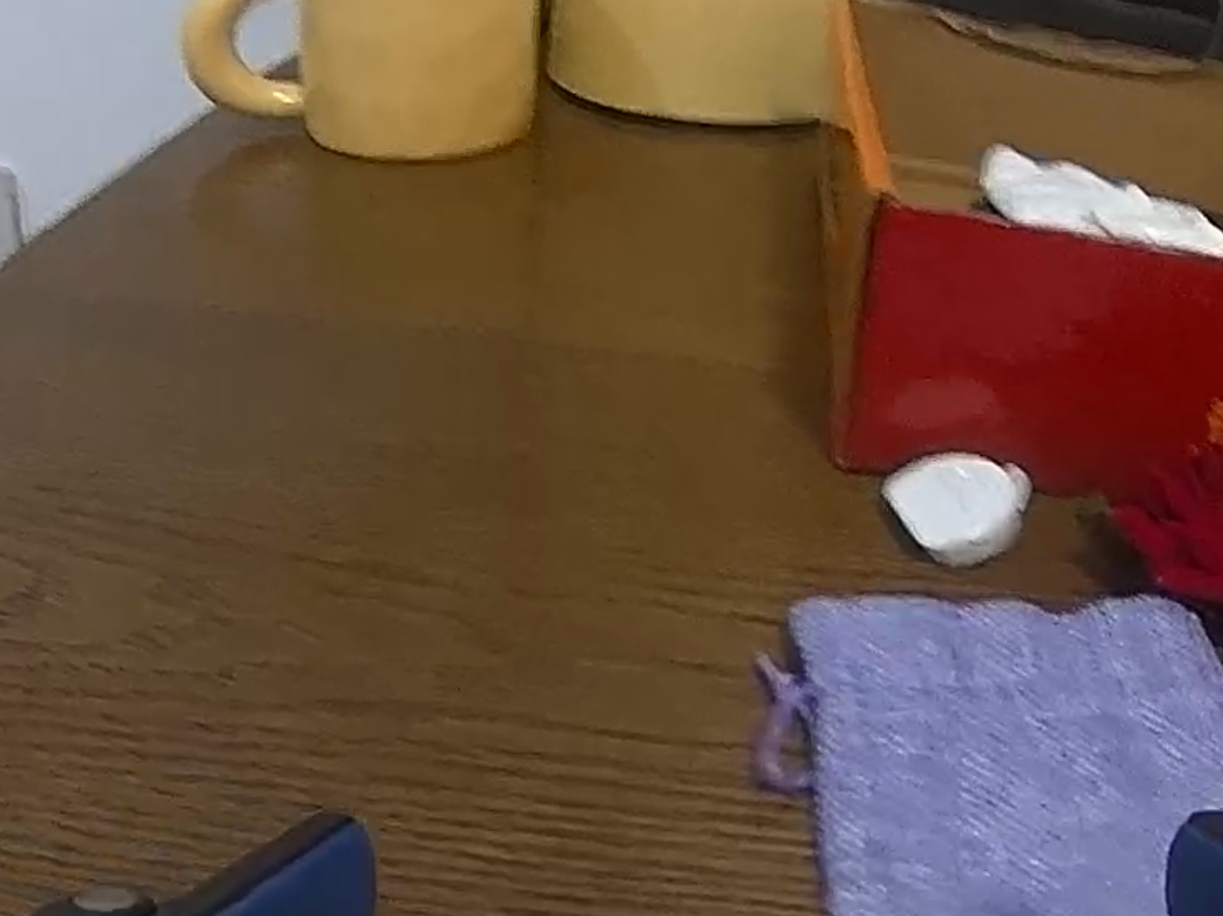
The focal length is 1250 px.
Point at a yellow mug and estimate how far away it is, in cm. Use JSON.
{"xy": [424, 64], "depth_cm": 42.4}
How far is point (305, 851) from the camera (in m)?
0.118
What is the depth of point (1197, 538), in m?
0.251
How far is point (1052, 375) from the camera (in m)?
0.280
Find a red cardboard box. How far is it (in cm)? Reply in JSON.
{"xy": [1113, 370], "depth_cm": 27.8}
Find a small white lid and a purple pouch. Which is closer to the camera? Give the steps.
Small white lid: at (955, 502), depth ~ 27.5 cm
Purple pouch: at (1032, 835), depth ~ 20.6 cm
Compare the depths: 20.6 < 27.5
Closer: purple pouch
